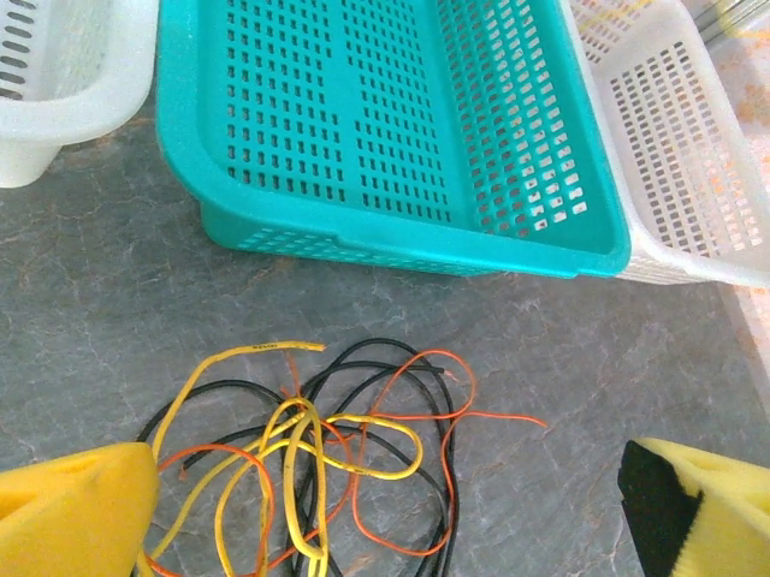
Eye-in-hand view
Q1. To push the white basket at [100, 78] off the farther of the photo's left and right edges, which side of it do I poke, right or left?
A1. Left

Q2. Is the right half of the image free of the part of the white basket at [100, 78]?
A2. Yes

